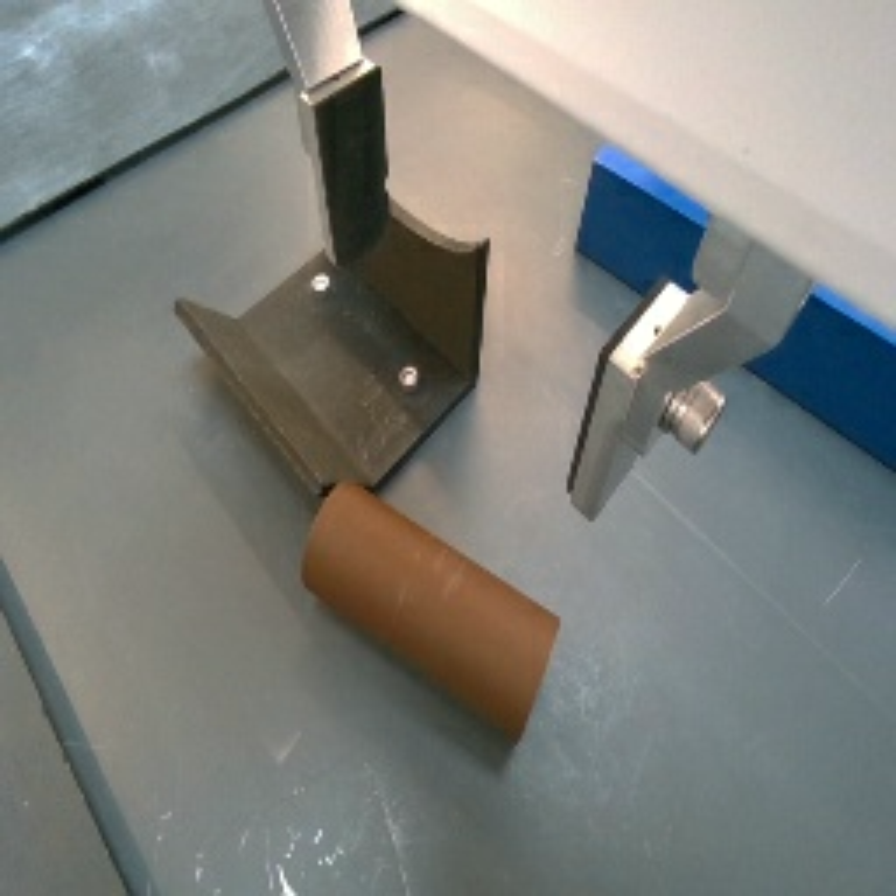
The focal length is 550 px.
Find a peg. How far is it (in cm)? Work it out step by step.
Pixel: (428, 621)
Opposite edges: (316, 523), (541, 683)
Apparent size = sqrt((541 - 316)^2 + (683 - 523)^2) = 276 px
Physical size ≈ 9.9 cm
Depth = focal length * physical size / apparent size = 550 * 9.9 / 276 = 19.7 cm
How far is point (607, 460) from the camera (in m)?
0.121
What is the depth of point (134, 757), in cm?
21.9
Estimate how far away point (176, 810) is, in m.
0.211
